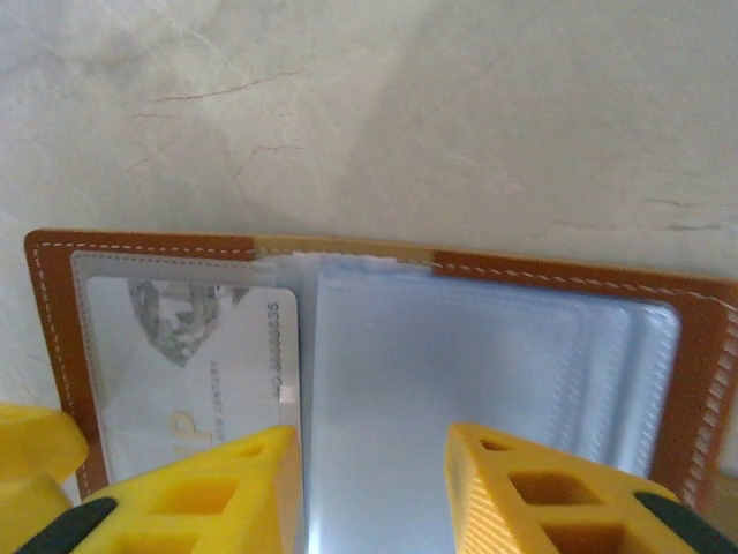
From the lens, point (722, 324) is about 7.9 centimeters away.
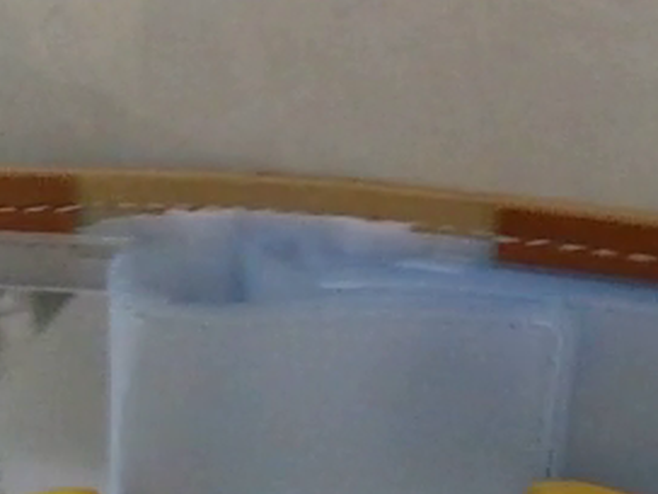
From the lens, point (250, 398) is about 9.4 centimeters away.
